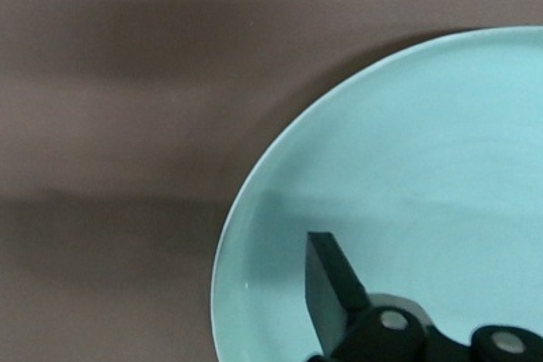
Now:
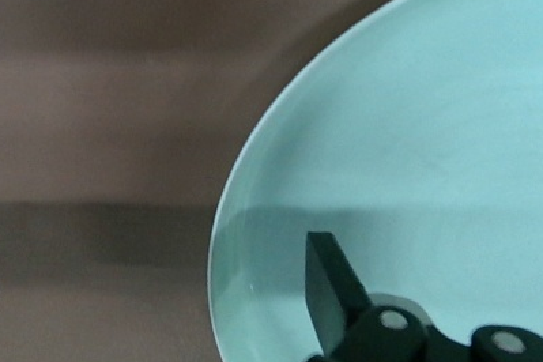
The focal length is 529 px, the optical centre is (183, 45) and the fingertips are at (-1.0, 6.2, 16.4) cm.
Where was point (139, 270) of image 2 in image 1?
[147, 269]
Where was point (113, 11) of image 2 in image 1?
[144, 52]
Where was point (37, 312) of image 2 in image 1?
[43, 303]
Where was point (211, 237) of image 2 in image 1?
[217, 247]
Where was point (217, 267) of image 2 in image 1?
[220, 272]
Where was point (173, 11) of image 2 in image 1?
[195, 56]
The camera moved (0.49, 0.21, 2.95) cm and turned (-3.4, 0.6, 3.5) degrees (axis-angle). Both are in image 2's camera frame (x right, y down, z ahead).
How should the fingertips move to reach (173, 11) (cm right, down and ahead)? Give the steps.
Same point in image 1: (195, 56)
Lens distortion: small
Corrected for the turn = (195, 56) rotated by (3.4, -0.6, -3.5) degrees = (189, 24)
Disparity in x = 189 - 173 = 16 px
Pixels from centre = 189 - 183 = 6 px
Depth = (focal length × move right - pixels from centre × move ahead) / disparity = (529 × 0.49 - 6 × 2.95) / 16 = (259.21 - 17.7) / 16 = 241.51 / 16 = 15.1 cm
Right of the camera = (x - centre x) × depth / focal length = (173 - 183) × 15.1 / 529 = -0.3 cm
Down from the camera = (y - centre y) × depth / focal length = (11 - 45) × 15.1 / 529 = -1.0 cm
Offset = (right, down, depth) - fingertips = (-0.3, -1.0, 15.1) - (-1.0, 6.2, 16.4) = (0.7, -7.2, -1.3) cm
Between the fingers? no
